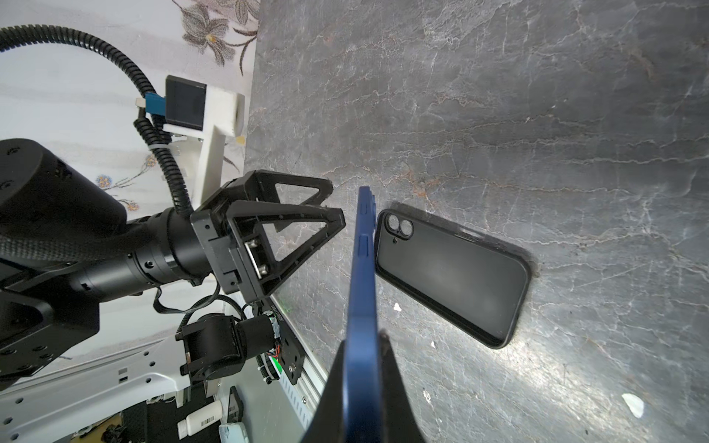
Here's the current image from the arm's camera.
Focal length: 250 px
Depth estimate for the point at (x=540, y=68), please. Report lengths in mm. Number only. 180
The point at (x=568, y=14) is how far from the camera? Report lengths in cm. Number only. 16.8
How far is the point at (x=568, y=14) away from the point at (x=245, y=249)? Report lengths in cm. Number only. 26.4
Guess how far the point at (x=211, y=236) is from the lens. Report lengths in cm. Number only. 17.3
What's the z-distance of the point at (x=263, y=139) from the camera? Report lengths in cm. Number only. 52.4
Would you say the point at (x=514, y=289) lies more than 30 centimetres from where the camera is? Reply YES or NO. NO
